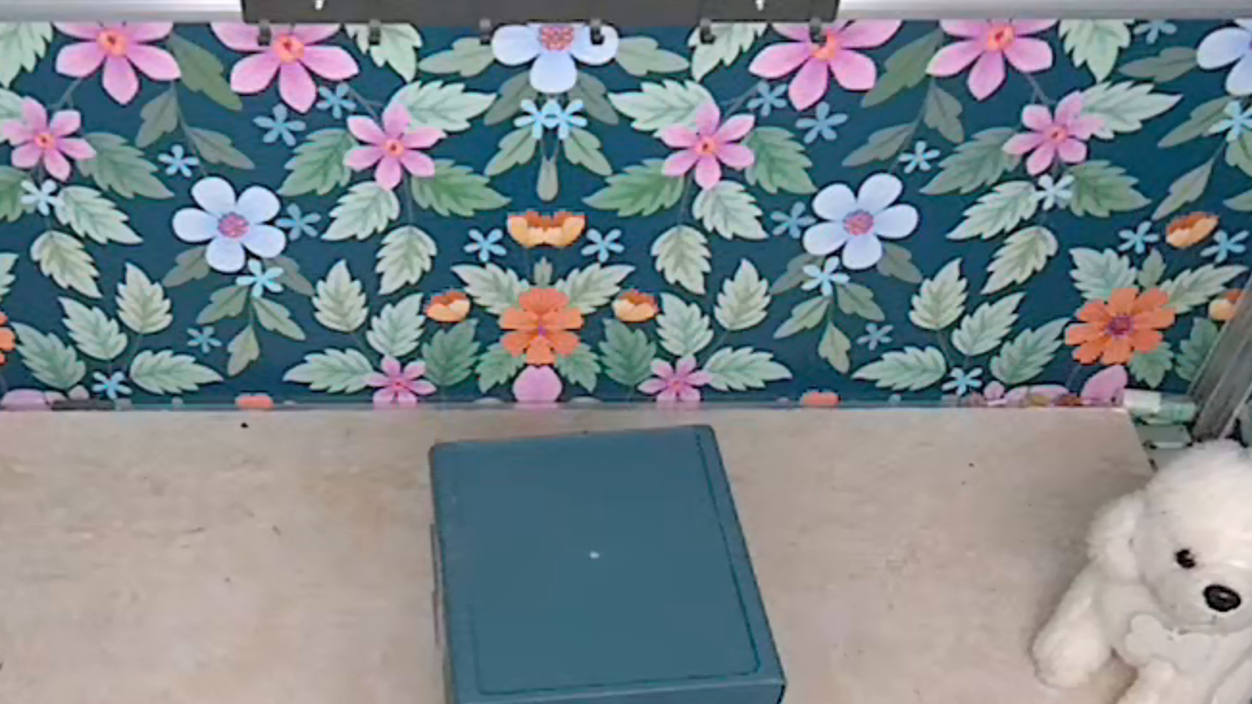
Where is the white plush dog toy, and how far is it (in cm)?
(1195, 579), 90.7 cm
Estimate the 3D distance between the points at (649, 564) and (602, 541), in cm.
3.2
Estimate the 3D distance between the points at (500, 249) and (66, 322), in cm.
37.4
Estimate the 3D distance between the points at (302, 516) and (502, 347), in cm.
23.0
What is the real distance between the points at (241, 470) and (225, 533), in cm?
6.6
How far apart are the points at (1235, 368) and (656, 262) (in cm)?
51.5
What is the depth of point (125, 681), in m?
1.058
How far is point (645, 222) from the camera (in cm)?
111.9
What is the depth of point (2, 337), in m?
1.201
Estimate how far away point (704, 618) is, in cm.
81.4
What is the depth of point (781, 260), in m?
1.149
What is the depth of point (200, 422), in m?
1.222
